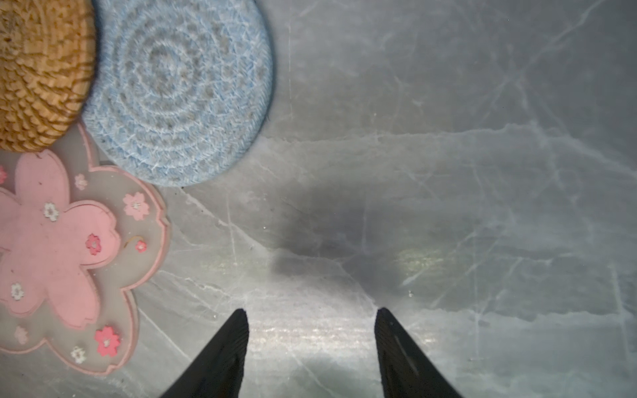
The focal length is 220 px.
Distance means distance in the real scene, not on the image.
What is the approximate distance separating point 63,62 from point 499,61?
0.205m

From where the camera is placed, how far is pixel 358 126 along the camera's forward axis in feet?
0.341

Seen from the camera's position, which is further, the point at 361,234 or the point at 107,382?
the point at 107,382

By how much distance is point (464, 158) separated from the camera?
9.9 cm

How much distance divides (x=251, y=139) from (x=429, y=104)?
0.083 meters

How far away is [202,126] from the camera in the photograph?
0.108 metres

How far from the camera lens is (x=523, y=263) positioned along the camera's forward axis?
0.327 ft

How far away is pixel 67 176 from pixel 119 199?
0.116 feet

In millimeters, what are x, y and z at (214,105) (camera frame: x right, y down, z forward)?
(-47, -39, 108)

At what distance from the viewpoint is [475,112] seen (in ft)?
0.318

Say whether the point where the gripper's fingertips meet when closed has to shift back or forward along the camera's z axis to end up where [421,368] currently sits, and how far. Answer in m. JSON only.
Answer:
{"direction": "back", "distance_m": 0.032}

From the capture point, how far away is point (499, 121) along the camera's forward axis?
96 millimetres

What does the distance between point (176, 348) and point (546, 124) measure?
21.1 centimetres

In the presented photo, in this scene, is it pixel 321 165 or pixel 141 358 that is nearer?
pixel 321 165

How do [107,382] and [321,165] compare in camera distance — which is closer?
[321,165]

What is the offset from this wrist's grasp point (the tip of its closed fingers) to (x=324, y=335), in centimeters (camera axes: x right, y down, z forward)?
(0.8, 1.9, 2.1)

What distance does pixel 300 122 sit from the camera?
0.350 ft

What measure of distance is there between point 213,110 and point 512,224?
0.145m

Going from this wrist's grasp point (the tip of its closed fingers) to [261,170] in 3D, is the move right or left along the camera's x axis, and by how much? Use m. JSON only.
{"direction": "left", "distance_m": 0.024}

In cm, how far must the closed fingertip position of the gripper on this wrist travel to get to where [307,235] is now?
3.5

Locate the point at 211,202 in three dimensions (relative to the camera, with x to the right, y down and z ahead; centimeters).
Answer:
(-5.2, 0.5, 11.7)

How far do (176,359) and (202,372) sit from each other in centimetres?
9.2

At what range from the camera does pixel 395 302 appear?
109 mm

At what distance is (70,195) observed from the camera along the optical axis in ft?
0.423

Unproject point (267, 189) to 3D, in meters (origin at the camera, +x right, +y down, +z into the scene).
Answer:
(-0.022, -0.001, 0.112)
